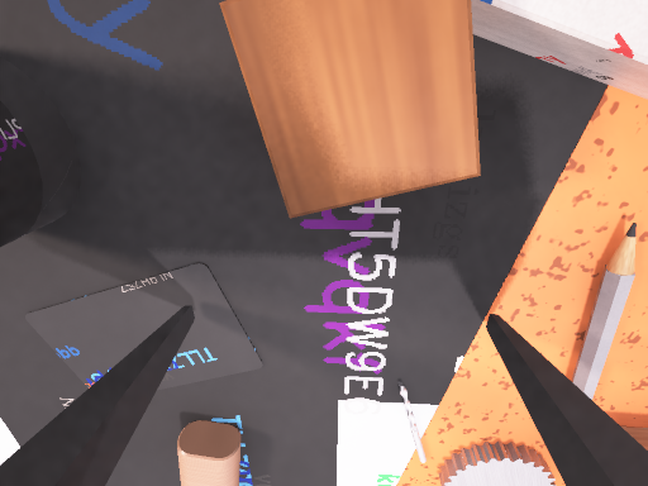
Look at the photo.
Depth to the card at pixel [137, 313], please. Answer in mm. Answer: 129 mm
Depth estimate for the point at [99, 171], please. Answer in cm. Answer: 10.4 cm
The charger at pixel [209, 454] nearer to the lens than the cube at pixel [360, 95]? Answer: no
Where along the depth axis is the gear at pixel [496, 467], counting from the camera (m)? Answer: 0.146 m
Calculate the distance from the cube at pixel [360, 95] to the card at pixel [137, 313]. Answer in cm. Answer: 12.1 cm
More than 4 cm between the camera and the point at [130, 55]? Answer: yes
